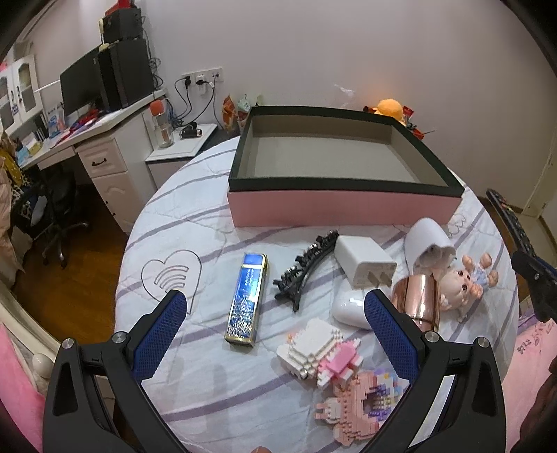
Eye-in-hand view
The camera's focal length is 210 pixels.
If I drew a straight line from the rose-gold tube at 418,296 to the white roll at 428,240, how long would it be?
64 millimeters

The nightstand at 181,146 vs the black hair clip at 306,268: is the first one farther from the camera? (yes/no)
yes

Estimate depth: the white roll at 428,240.
163 millimeters

In terms of depth, which comes first from the camera: the blue lighter at 247,300 or point 327,408?
point 327,408

Tell me if point 146,162 is nearer to the camera than 700 millimeters. (yes/no)
no

Measure how far the desk at 101,139 and the white earbud case at 348,310 are from each other.
1059 millimeters

What's the distance from my viewpoint to the pink box at 341,209?
210 millimeters

How far back from the lens is the rose-gold tube at 418,296?
129 millimeters

